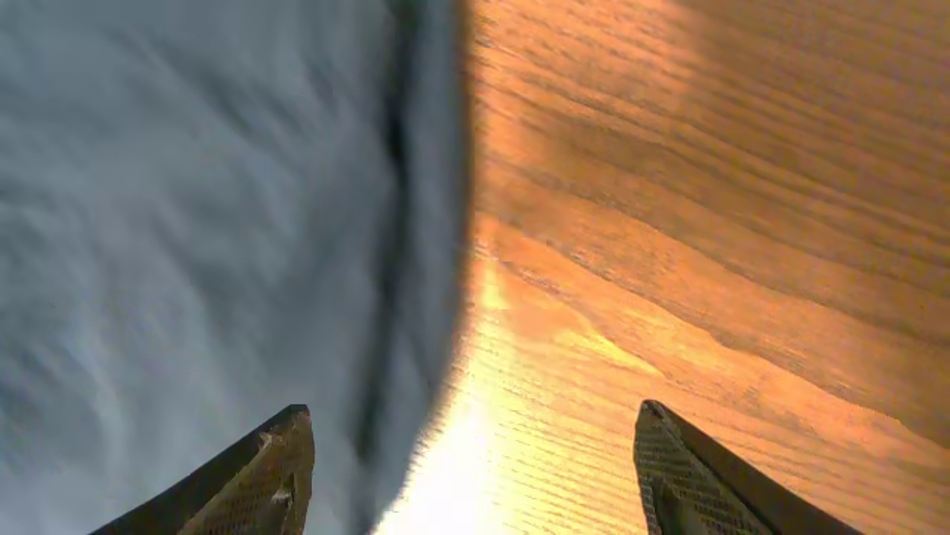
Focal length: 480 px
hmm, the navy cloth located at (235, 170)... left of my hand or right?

left

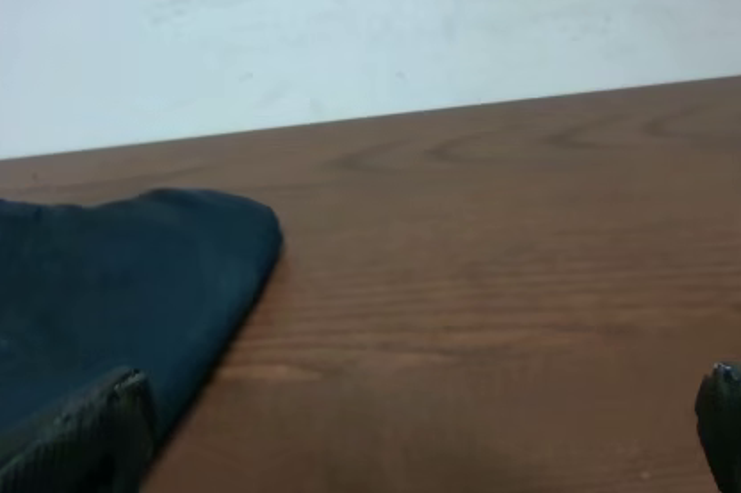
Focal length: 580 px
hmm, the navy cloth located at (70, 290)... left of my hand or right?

left

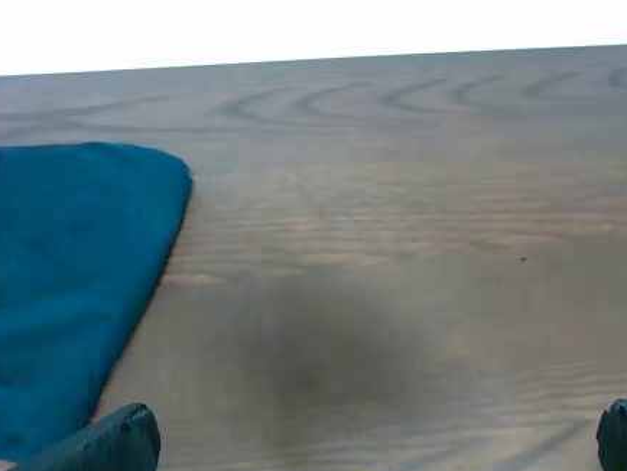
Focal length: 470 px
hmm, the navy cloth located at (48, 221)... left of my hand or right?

left

